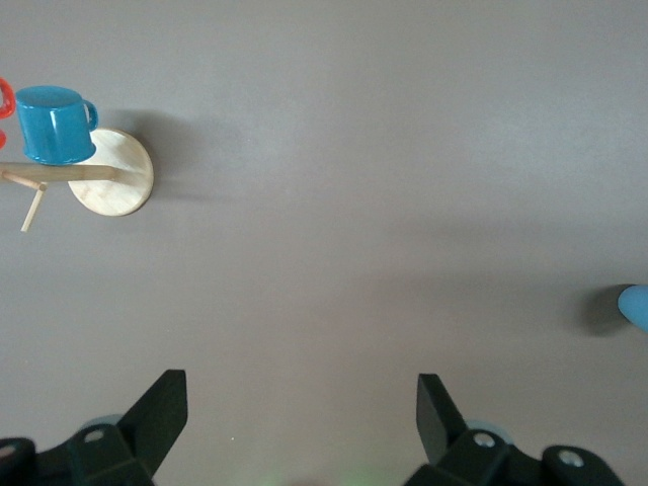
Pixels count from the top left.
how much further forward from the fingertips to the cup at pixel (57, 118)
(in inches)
11.3 inches.
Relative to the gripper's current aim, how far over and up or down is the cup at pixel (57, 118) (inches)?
Left by 11.5 inches, up by 7.1 inches.
